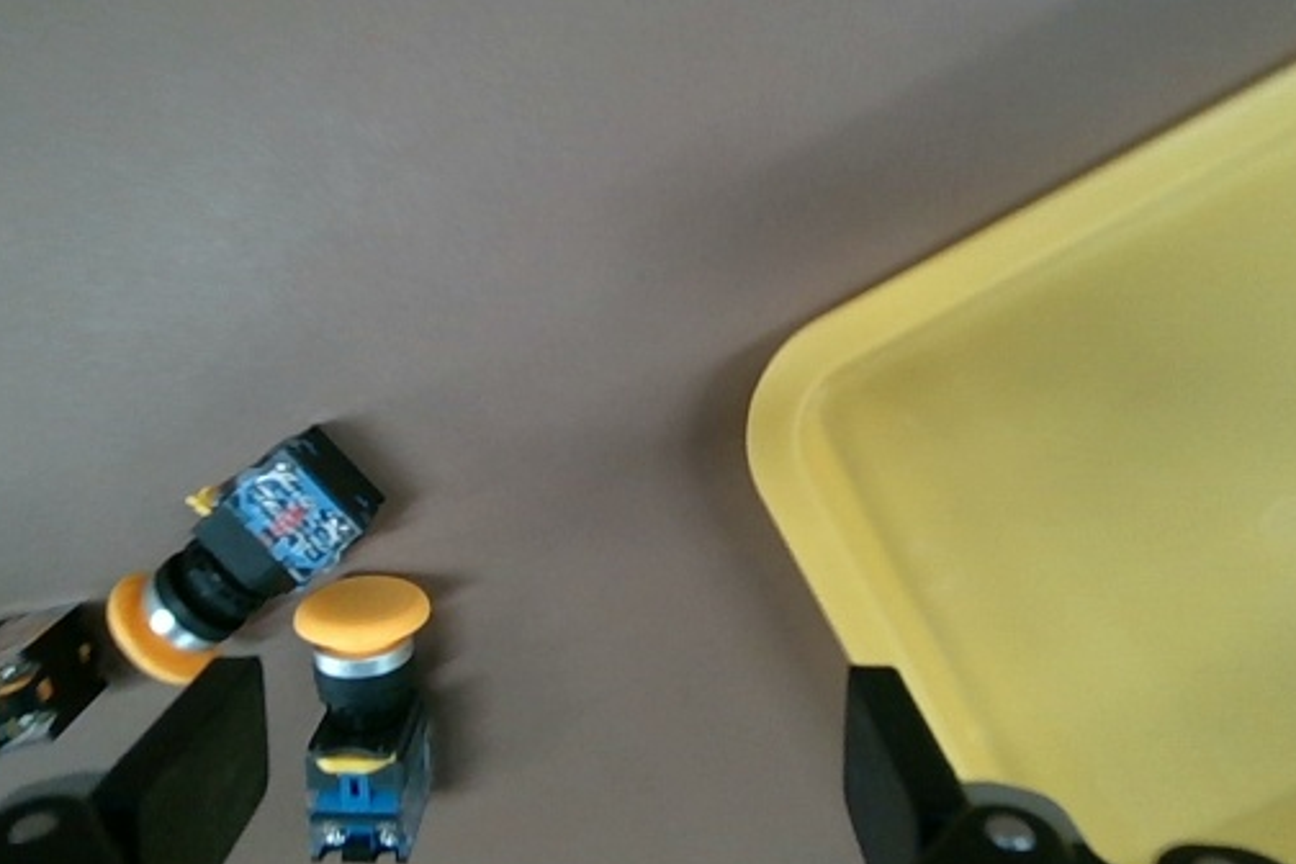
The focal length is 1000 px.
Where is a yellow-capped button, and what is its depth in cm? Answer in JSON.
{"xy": [363, 615], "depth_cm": 28.9}
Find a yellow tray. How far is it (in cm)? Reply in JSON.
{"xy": [1101, 474], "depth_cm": 30.2}
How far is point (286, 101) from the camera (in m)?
0.290
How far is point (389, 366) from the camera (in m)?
0.303
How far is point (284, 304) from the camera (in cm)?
30.0
